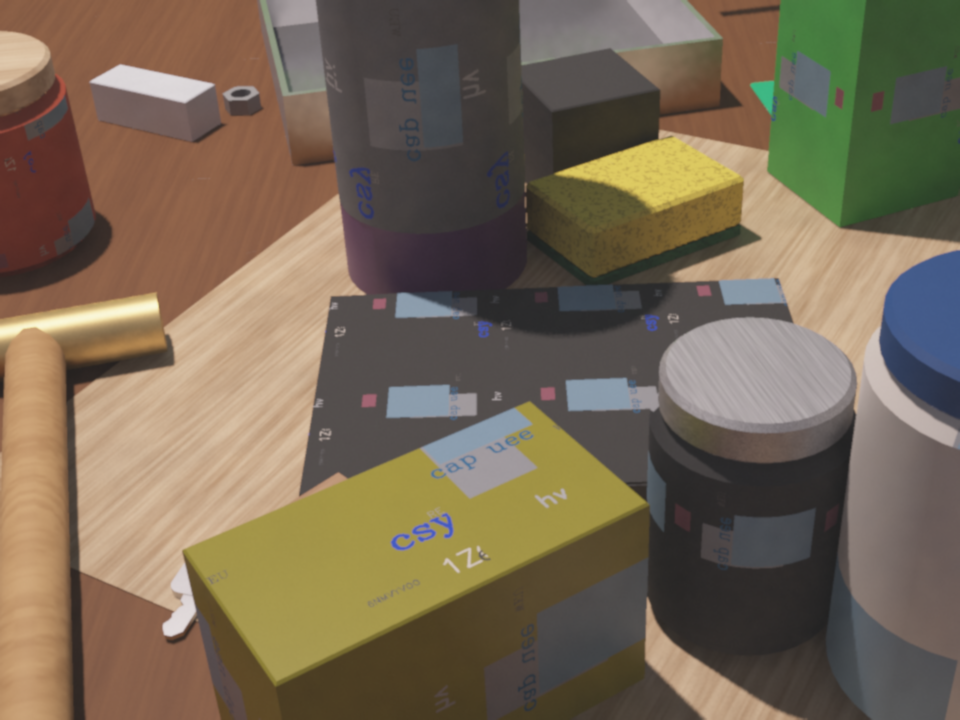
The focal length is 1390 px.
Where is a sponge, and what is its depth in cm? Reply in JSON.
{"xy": [633, 210], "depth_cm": 64.3}
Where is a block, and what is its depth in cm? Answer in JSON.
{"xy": [156, 102], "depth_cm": 79.7}
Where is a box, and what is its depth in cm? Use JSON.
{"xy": [434, 587], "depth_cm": 38.6}
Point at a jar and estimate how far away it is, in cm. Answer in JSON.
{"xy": [748, 483], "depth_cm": 41.2}
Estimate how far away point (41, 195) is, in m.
0.67
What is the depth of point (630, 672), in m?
0.45
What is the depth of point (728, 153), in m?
0.76
